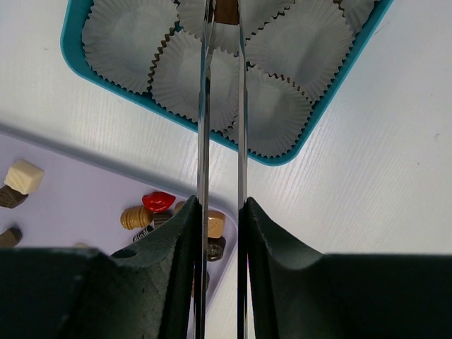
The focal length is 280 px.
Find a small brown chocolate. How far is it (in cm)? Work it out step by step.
Pixel: (11, 198)
Opposite edges: (7, 207), (15, 190)
Span in pixels = sqrt((15 - 7)**2 + (207 - 190)**2) = 19 px
Physical span ~ 2.0 cm
Depth = focal length * physical span / span in pixels = 280 * 2.0 / 19 = 29.5 cm
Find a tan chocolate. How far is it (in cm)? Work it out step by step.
Pixel: (138, 217)
Opposite edges: (120, 219), (153, 215)
Span in pixels = sqrt((153 - 120)**2 + (219 - 215)**2) = 33 px
Physical span ~ 3.4 cm
Depth = focal length * physical span / span in pixels = 280 * 3.4 / 33 = 28.8 cm
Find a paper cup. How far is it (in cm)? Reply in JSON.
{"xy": [124, 31], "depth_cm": 22.5}
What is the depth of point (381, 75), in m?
0.233
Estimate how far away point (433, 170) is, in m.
0.262
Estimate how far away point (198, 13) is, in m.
0.203
